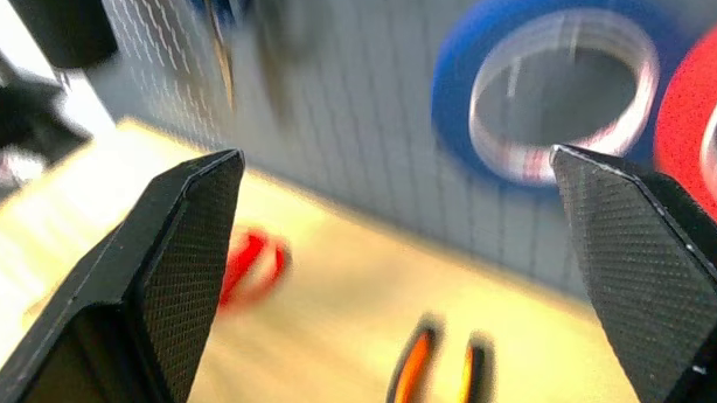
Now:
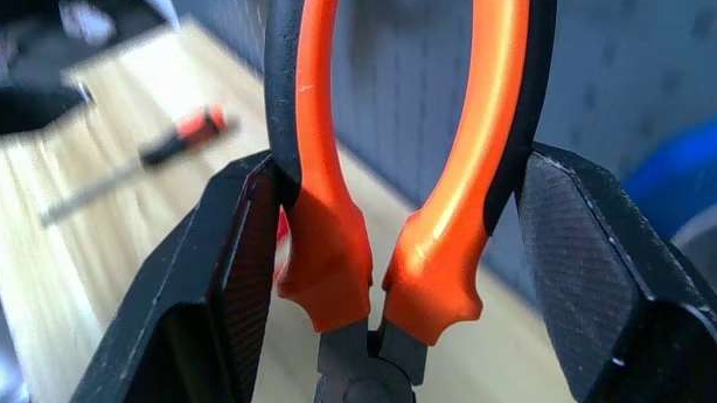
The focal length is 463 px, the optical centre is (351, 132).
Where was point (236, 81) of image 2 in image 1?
[181, 157]
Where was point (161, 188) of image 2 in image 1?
hidden
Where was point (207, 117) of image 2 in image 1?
hidden
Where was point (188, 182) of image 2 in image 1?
hidden
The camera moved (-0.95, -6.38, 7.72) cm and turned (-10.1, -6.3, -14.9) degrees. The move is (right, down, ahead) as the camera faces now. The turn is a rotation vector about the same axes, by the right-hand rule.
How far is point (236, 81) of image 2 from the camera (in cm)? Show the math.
Match in image 1: (181, 157)
Lens distortion: small
Corrected for the turn = (181, 157) rotated by (10.1, 6.3, 14.9) degrees = (244, 39)
Shift in y = 39 - 81 = -42 px
Pixels from centre = 39 - 132 = -93 px
Depth = (focal length * move down - pixels from centre * move ahead) / shift = (463 * (-6.38) - (-93) * 7.72) / (-42) = (-2953.94 - (-717.96)) / (-42) = -2235.98 / (-42) = 53.2 cm
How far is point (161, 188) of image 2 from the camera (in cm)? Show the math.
Match in image 1: hidden, so can't triangulate
Depth: about 43.3 cm
